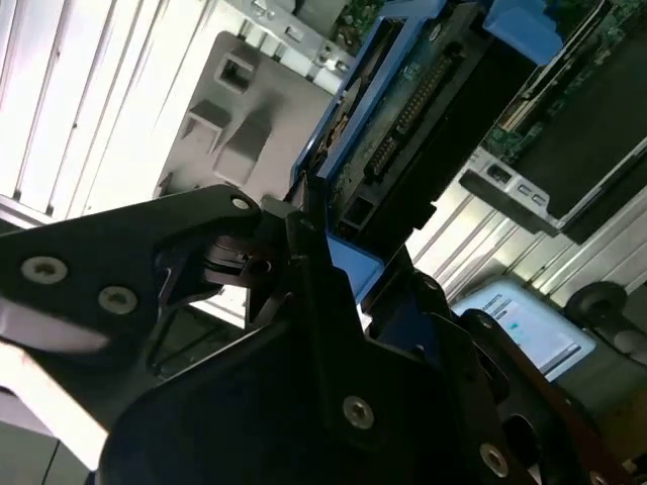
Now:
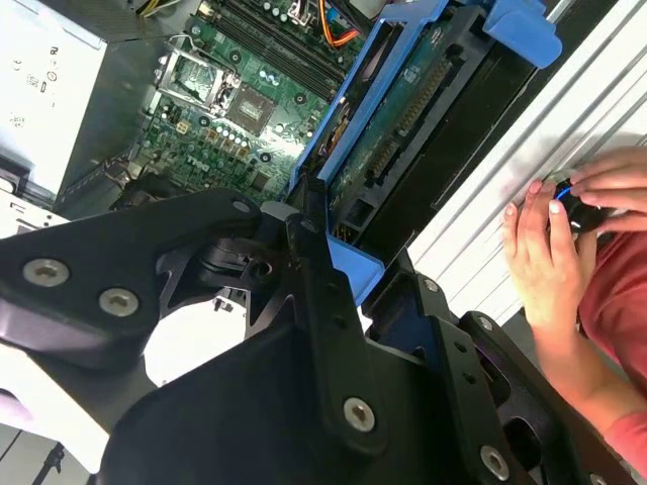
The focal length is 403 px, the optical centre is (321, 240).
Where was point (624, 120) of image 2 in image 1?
out of view
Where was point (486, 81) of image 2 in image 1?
moved
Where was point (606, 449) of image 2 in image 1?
on the gripper
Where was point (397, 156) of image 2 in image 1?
moved
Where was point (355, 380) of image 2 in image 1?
on the gripper
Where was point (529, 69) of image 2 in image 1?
on the gripper
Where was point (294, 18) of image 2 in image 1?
out of view
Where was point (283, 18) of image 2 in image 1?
out of view
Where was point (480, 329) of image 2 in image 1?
on the gripper
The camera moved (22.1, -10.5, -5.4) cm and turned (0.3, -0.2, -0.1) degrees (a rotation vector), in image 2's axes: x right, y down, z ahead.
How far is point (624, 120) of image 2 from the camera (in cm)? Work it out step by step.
In image 1: out of view, so can't triangulate
Estimated depth: about 44.4 cm
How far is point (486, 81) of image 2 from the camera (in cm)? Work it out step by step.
In image 1: it moved, so can't triangulate
Estimated depth: about 10.6 cm
